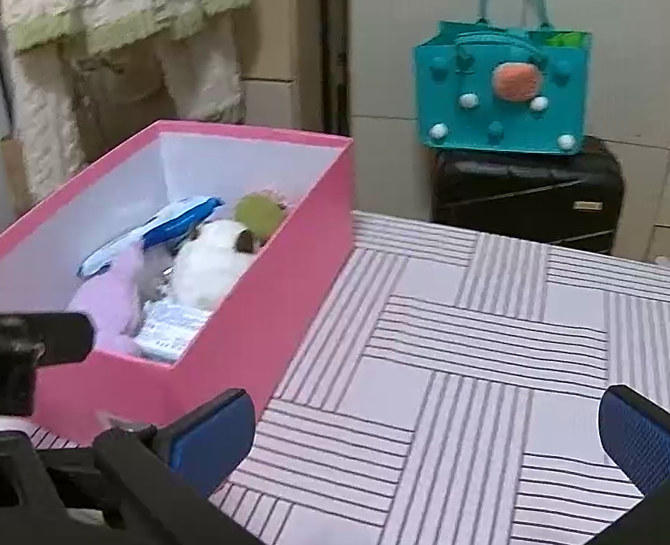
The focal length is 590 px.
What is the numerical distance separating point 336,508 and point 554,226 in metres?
0.794

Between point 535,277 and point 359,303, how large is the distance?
0.154 meters

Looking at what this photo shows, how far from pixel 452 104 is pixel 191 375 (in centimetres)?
78.6

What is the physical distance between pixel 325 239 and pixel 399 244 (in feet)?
0.351

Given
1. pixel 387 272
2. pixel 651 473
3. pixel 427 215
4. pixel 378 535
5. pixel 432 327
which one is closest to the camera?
pixel 651 473

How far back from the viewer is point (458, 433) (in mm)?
353

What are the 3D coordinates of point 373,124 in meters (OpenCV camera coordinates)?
(0.075, -0.308, 1.197)

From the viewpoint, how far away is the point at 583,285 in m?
0.469

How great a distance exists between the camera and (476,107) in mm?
934

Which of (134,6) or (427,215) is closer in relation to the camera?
(134,6)

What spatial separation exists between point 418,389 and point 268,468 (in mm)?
115

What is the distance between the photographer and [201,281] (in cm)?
40.9

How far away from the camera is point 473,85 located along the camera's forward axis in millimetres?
912

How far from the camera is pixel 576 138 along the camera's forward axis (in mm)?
914

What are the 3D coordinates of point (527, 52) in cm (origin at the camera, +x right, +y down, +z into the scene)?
(29.8, -35.3, 85.0)

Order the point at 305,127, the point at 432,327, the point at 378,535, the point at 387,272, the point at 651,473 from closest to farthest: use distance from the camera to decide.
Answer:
the point at 651,473 < the point at 378,535 < the point at 432,327 < the point at 387,272 < the point at 305,127

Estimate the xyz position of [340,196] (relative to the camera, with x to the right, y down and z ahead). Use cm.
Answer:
(0.4, -6.0, 46.4)

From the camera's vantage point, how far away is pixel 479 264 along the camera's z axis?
1.649 ft

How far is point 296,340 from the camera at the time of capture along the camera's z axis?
42.3cm

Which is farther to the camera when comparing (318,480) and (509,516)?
(318,480)

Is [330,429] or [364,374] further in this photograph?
[364,374]

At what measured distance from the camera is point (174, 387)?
0.271 meters

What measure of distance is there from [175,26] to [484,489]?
3.378ft
